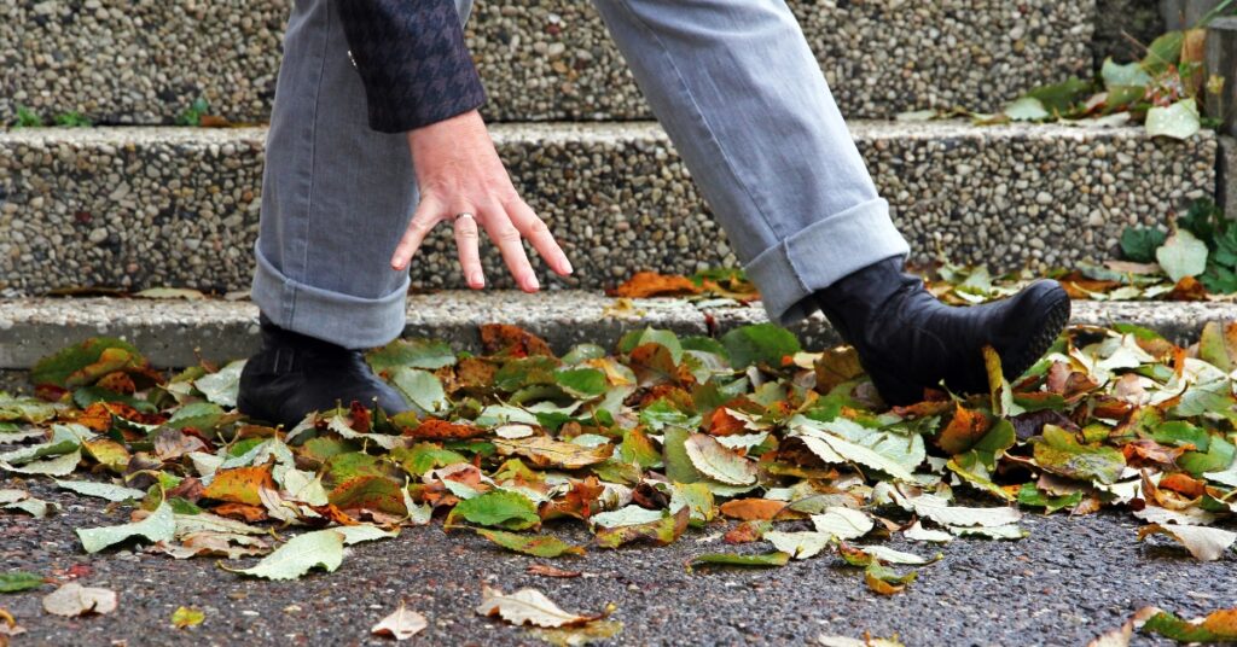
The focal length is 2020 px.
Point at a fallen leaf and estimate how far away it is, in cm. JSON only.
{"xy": [528, 608], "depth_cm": 169.2}
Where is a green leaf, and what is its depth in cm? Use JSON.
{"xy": [300, 557], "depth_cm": 181.3}
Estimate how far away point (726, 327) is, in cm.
261.3
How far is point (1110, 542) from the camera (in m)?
1.897
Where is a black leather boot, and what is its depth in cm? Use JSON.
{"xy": [938, 331], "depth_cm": 218.5}
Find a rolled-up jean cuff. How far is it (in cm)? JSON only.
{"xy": [823, 257], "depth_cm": 218.7}
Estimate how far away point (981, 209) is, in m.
2.821
